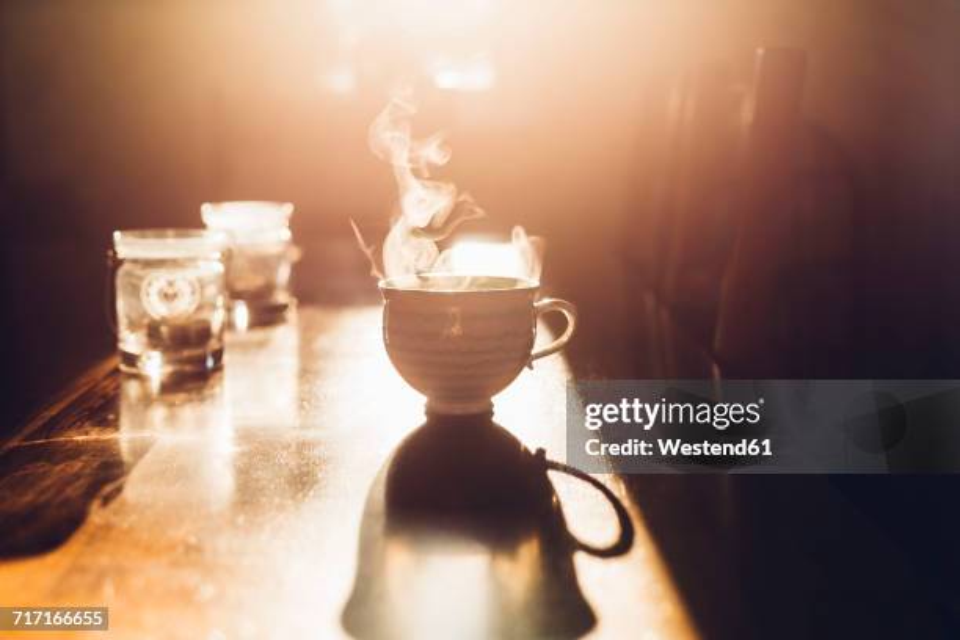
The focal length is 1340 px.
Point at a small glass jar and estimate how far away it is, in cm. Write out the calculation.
Pixel: (170, 300)
Endpoints: (168, 229), (171, 375)
Span in the image = sqrt((171 - 168)**2 + (375 - 229)**2) = 146 px
Physical span ~ 10.1 cm
Depth = focal length * physical span / span in the image = 1340 * 10.1 / 146 = 92.7 cm
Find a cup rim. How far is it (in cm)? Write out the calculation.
Pixel: (413, 289)
Endpoints: (377, 283), (538, 284)
Span in the image = sqrt((538 - 377)**2 + (284 - 283)**2) = 161 px
Physical span ~ 9.7 cm
Depth = focal length * physical span / span in the image = 1340 * 9.7 / 161 = 80.7 cm
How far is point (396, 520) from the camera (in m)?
0.641
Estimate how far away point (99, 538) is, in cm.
62.5
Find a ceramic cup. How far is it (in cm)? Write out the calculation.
Pixel: (465, 334)
Endpoints: (385, 341), (574, 327)
Span in the image = sqrt((574 - 385)**2 + (341 - 327)**2) = 190 px
Physical span ~ 10.8 cm
Depth = focal length * physical span / span in the image = 1340 * 10.8 / 190 = 76.2 cm
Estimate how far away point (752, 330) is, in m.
0.959
